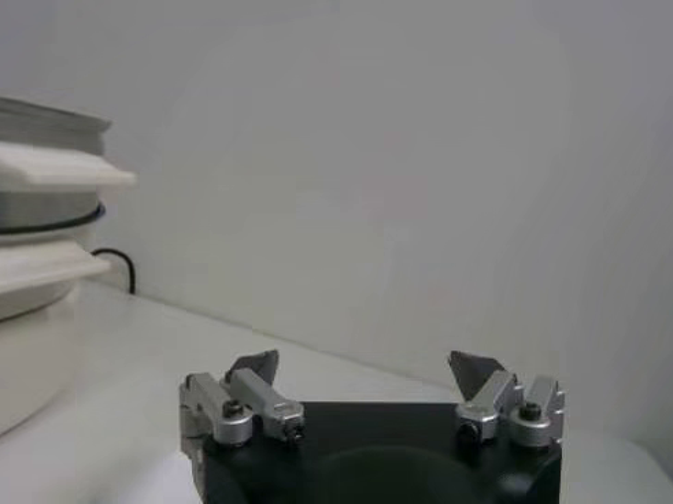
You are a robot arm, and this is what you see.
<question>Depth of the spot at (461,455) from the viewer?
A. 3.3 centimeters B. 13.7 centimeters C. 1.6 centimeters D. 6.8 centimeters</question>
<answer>B.</answer>
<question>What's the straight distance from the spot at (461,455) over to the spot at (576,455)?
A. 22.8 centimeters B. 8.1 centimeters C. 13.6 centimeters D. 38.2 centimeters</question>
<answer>D.</answer>
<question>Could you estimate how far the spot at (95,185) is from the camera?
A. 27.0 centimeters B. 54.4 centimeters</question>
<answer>A.</answer>
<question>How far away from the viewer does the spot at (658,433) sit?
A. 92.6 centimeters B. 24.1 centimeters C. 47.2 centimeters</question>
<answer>C.</answer>
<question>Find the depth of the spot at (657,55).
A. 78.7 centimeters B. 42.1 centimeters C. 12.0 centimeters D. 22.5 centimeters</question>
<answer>B.</answer>
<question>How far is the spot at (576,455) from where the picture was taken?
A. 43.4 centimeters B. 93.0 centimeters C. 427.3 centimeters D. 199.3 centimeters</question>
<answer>A.</answer>
